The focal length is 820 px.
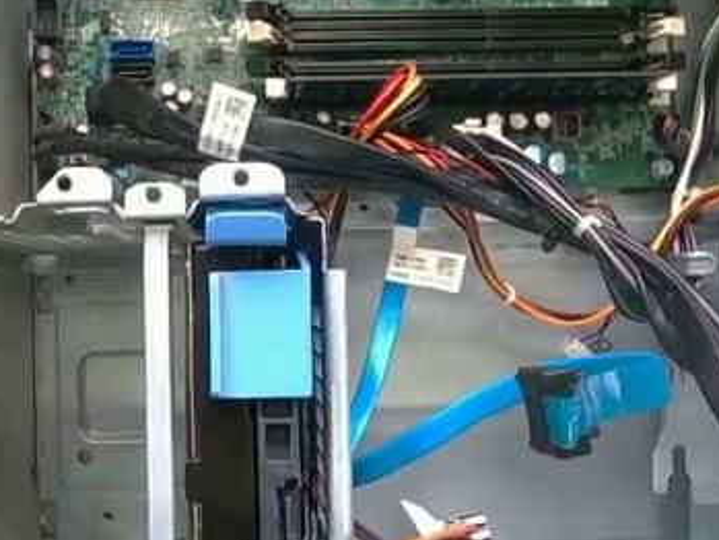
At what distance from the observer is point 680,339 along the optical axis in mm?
245

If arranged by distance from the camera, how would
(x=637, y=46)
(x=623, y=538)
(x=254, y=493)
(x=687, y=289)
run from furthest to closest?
(x=623, y=538) → (x=637, y=46) → (x=687, y=289) → (x=254, y=493)

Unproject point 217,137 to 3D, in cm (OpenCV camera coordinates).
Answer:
(-4.2, -3.9, 23.6)

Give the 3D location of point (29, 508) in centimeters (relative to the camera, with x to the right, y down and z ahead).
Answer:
(-11.9, 8.6, 28.3)

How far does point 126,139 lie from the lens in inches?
9.80

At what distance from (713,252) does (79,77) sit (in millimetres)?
238

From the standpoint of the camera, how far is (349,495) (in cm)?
18.0

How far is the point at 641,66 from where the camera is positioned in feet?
1.034

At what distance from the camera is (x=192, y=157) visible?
0.244 meters

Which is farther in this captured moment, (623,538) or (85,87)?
(623,538)

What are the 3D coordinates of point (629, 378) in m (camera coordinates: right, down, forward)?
(0.057, 0.023, 0.182)

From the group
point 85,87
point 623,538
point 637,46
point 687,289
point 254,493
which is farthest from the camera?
point 623,538

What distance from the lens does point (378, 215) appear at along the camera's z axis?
323 millimetres

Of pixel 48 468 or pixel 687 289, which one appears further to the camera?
pixel 48 468

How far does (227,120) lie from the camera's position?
0.233 metres

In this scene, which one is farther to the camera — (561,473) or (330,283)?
(561,473)

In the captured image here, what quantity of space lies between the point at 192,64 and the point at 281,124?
8.8 cm

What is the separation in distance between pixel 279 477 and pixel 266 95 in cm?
15.9

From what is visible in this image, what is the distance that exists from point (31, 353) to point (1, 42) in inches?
4.59

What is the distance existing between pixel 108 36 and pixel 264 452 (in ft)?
0.640

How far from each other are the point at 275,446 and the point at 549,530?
7.90 inches

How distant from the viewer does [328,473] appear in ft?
0.588

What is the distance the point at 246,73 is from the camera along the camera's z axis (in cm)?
30.6
